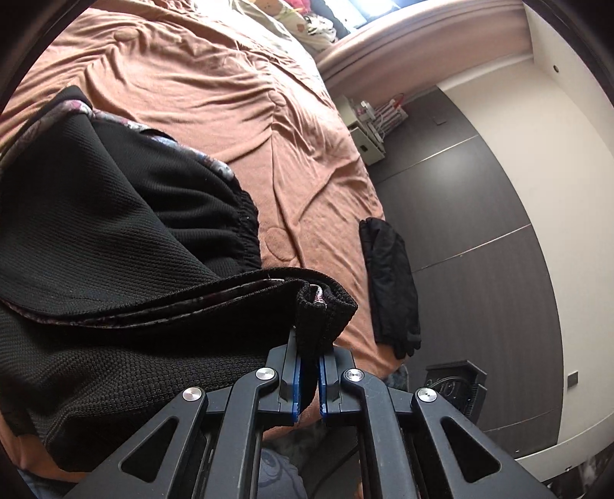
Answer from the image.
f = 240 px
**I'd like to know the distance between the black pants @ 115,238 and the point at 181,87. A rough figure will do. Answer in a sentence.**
The Euclidean distance from the black pants @ 115,238 to the point at 181,87 measures 13 inches.

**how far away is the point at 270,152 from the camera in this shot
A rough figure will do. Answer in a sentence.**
The distance from the camera to the point at 270,152 is 15 inches.

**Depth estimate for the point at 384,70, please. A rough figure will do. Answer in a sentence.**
Looking through the camera, the point at 384,70 is about 44 inches away.

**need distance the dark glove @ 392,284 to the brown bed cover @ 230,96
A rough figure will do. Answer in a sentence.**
The direct distance between the dark glove @ 392,284 and the brown bed cover @ 230,96 works out to 20 inches.

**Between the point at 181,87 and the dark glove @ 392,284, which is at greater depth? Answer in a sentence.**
Of the point at 181,87 and the dark glove @ 392,284, the one with the larger depth is the dark glove @ 392,284.

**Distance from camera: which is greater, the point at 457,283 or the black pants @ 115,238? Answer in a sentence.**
Of the point at 457,283 and the black pants @ 115,238, the camera is farther from the point at 457,283.

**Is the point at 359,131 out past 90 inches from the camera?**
No.

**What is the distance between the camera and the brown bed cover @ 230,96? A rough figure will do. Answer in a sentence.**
The camera's distance to the brown bed cover @ 230,96 comes out to 13 inches.

